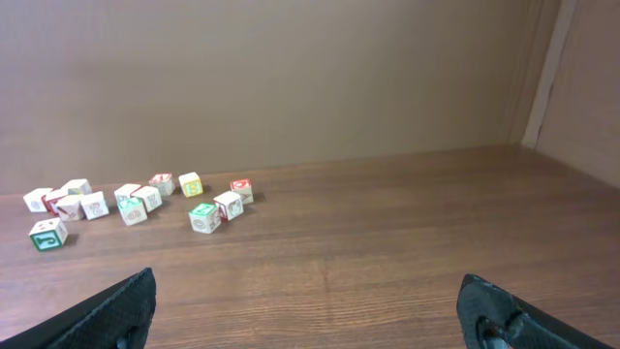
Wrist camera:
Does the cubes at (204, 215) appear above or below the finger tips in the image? Above
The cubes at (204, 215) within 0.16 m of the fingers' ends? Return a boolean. False
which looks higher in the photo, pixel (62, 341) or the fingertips The fingertips
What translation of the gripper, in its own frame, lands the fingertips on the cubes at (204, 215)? 0.142 m left, then 0.159 m down, then 0.294 m forward
